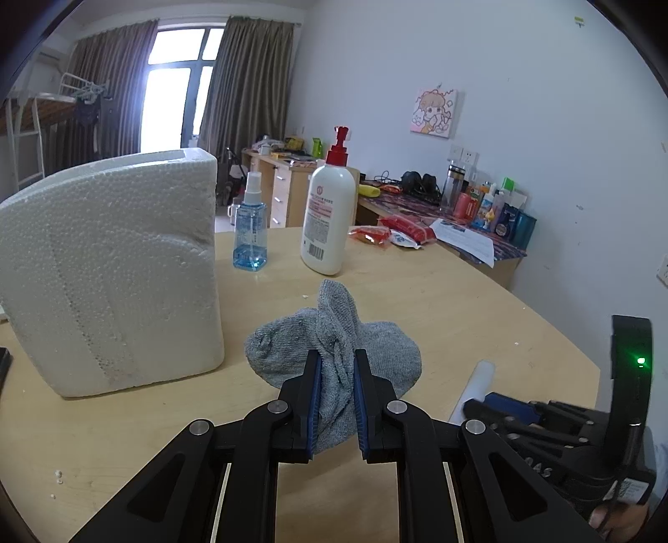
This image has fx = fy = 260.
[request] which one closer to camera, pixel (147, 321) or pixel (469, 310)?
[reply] pixel (147, 321)
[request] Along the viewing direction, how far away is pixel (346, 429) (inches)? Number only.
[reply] 4.2
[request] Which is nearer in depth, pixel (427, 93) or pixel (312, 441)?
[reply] pixel (312, 441)
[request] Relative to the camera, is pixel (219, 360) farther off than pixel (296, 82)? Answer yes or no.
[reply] no
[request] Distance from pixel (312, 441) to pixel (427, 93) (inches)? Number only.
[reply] 64.7
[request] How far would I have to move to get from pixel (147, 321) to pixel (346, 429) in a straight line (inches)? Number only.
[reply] 5.3
